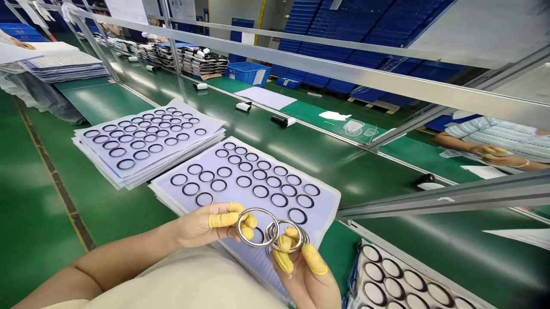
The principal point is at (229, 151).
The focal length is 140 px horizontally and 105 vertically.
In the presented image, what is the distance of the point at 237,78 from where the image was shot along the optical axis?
1616 mm

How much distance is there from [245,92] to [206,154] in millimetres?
1175

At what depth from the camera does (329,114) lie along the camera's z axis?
115.6 cm

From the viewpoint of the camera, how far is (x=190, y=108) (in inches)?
31.22

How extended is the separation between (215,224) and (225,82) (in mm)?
1808

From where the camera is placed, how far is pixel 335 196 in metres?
0.466

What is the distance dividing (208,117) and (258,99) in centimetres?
74.9

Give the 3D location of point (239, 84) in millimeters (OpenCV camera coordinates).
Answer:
(112, -1033, 1581)

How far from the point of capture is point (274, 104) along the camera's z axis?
1171 mm

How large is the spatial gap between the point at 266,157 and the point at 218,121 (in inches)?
13.89

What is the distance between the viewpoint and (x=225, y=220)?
18.2 centimetres

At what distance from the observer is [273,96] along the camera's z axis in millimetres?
1306

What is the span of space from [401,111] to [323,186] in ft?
16.782

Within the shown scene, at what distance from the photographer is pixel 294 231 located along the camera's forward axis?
198mm

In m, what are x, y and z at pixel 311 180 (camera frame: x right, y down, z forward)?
(0.298, 0.140, 0.496)

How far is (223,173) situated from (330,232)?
0.498 metres

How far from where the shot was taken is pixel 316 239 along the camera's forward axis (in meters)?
0.369

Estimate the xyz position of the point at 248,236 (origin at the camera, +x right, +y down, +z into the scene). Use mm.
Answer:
(24, 140, 169)
